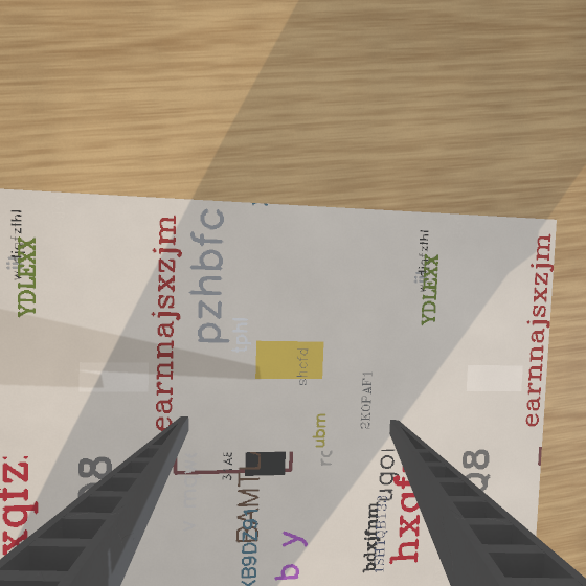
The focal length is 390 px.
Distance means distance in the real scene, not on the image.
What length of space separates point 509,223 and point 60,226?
0.23 m

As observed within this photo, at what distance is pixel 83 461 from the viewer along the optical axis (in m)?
0.19

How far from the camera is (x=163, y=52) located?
0.18m

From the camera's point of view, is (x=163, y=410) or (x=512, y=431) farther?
(x=512, y=431)

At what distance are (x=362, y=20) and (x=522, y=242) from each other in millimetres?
143

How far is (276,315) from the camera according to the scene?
7.75 inches

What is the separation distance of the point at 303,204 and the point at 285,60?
7.1cm

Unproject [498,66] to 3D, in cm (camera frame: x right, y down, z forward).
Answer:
(10.9, -12.0, 20.4)

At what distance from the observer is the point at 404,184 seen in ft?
0.66

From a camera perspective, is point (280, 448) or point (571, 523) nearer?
point (280, 448)

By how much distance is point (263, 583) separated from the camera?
20.3 centimetres

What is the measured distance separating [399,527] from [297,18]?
0.886 ft

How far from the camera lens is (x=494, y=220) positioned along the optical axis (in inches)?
8.18

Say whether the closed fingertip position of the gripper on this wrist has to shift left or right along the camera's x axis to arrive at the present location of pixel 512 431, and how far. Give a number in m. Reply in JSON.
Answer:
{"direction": "right", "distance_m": 0.123}

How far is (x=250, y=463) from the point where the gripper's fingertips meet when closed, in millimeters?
52

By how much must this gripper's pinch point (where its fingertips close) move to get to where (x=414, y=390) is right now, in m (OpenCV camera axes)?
(0.067, -0.003, 0.044)

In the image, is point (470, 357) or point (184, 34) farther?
point (470, 357)

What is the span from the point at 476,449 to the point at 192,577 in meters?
0.17

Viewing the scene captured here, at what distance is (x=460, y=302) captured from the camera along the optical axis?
8.19 inches

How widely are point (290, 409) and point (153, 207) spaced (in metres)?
0.12

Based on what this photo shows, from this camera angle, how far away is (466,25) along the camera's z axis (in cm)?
20.1

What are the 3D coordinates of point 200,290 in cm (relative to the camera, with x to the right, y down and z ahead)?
(-4.6, -0.1, 19.2)

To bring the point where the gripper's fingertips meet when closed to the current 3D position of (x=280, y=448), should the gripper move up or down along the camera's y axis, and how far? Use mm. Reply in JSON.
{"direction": "down", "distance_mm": 25}

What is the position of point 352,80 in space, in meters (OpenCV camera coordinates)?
(0.030, -0.108, 0.196)

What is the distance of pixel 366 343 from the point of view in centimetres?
20.3
